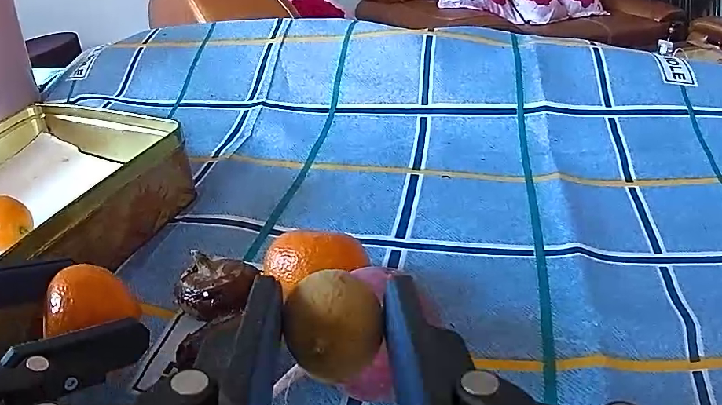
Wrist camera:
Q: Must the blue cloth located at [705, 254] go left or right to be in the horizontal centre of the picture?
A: left
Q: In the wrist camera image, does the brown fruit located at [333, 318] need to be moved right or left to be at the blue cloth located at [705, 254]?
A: right
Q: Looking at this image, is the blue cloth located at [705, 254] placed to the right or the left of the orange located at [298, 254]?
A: right
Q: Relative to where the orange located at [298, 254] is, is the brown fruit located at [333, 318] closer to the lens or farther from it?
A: closer
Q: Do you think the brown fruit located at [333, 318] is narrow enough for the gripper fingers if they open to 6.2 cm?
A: yes
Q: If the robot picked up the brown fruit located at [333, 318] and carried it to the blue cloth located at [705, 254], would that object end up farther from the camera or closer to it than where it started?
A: farther
